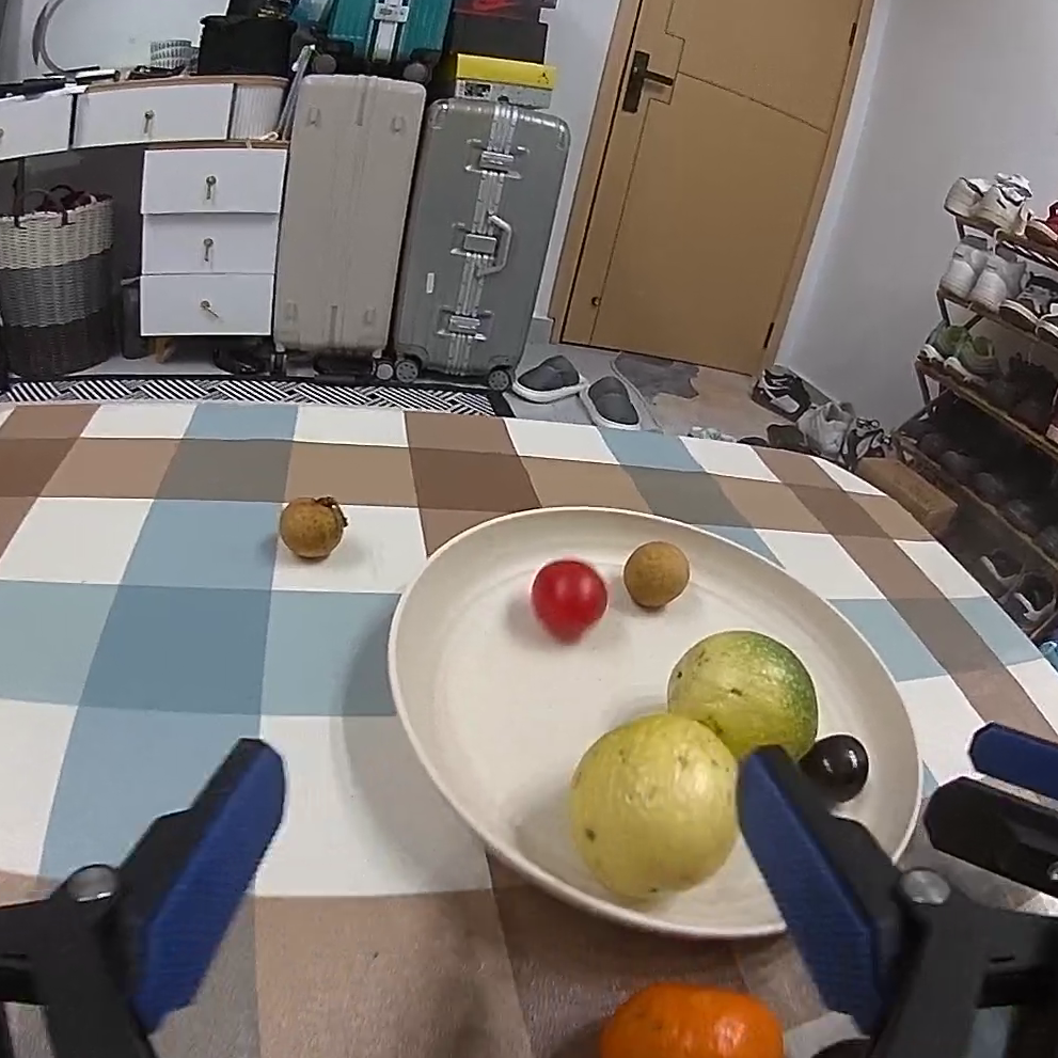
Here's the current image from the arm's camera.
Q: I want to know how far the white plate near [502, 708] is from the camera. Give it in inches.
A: Looks like 8.7 in.
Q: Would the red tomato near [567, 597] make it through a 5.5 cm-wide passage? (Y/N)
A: Y
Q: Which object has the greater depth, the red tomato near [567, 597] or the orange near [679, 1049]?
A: That's the red tomato.
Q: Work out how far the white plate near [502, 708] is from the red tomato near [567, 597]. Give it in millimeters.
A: Around 49 mm, point to point.
